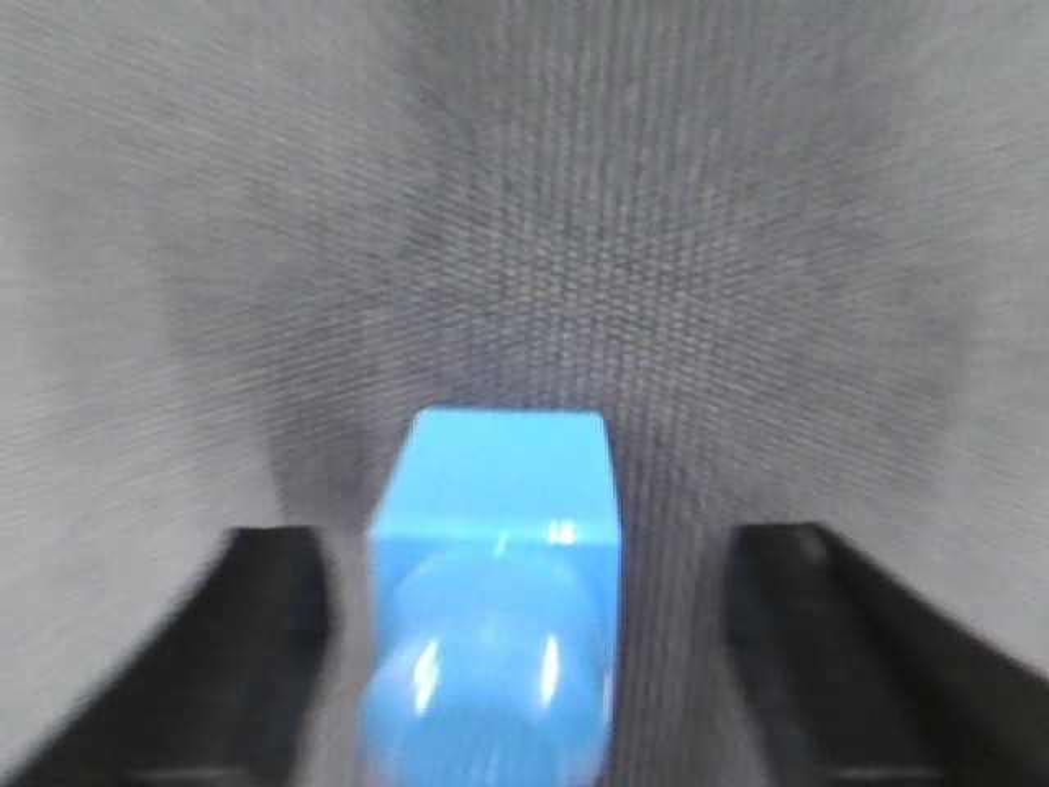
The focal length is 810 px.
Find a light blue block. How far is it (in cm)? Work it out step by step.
Location: (497, 517)
Edge pixels: (374, 595), (616, 604)
Size in the image = √((616 − 374)² + (604 − 595)²) = 242 px
Actual size ≈ 3.0 cm
Distance = focal length × actual size / size in the image = 810 × 3.0 / 242 = 10.0 cm
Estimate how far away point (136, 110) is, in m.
0.116
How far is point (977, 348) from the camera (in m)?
0.122
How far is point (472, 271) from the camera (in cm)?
12.2
